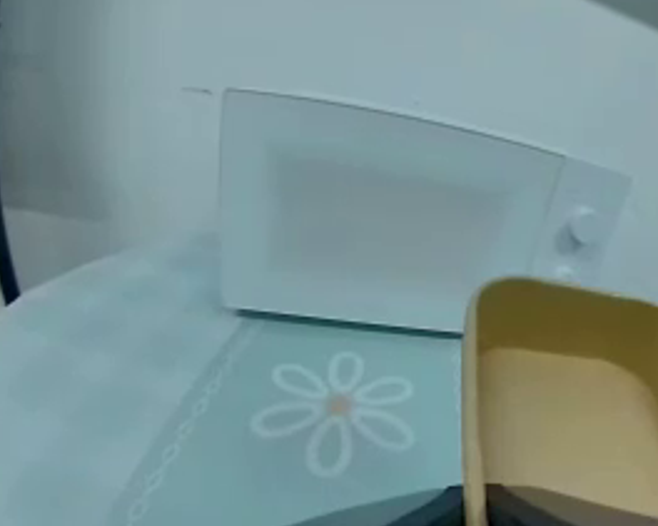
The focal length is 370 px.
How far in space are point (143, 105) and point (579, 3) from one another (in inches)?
35.29

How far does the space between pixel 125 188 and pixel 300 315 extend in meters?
0.64

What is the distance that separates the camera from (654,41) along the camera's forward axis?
1.680 feet

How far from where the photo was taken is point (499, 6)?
58.5 cm

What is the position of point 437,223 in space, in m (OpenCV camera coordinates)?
(0.111, -0.044, 0.386)

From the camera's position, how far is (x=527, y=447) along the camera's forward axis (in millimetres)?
121

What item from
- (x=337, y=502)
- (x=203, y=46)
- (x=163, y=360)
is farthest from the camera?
(x=203, y=46)

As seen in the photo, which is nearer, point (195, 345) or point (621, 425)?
point (621, 425)

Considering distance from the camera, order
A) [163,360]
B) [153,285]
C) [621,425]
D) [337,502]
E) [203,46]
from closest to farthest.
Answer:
1. [621,425]
2. [337,502]
3. [163,360]
4. [153,285]
5. [203,46]

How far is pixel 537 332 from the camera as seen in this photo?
0.15m

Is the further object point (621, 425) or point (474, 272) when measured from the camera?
point (474, 272)

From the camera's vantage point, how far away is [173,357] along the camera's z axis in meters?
0.39

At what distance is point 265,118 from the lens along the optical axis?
36.7cm

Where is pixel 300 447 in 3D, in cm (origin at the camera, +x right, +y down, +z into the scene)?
(-3.0, 15.0, 29.9)

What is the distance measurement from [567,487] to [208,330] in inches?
15.81

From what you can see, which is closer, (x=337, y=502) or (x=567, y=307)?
(x=567, y=307)

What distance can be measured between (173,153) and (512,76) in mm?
704

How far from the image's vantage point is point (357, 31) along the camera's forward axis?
665mm

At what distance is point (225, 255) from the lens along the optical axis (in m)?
0.43

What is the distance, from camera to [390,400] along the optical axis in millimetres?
351

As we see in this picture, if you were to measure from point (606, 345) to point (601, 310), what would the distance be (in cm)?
2.0

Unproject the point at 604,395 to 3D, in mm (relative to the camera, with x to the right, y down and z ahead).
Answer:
(118, 59, 128)

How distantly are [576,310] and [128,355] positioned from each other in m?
0.41
